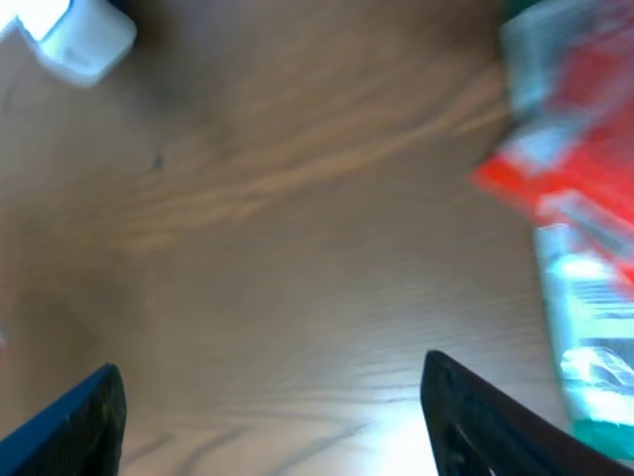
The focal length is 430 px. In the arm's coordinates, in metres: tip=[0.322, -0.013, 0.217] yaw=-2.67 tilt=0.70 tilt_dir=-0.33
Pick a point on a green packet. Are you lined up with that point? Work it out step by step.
Green packet: pixel (618, 335)
Where the gripper would land if lowered vertically: (433, 303)
Offset right in the image ≈ 0.098 m
Offset up in the image ≈ -0.011 m
Image right, in the arm's axes = (cos(yaw), sin(yaw)) = (cos(-2.67), sin(-2.67)) = (-0.891, -0.454)
Image up, in the arm's axes = (-sin(yaw), cos(yaw)) = (0.454, -0.891)
Move = offset right × image right + offset up × image up = 0.098 × (-0.891, -0.454) + (-0.011) × (0.454, -0.891) = (-0.092, -0.035) m
Goal = tip + move = (0.322, -0.013) + (-0.092, -0.035) = (0.230, -0.048) m
Length of the move = √((-0.092)² + (-0.035)²) = 0.098 m
Lined up (within 0.02 m)? 0.098 ≥ 0.02, so no
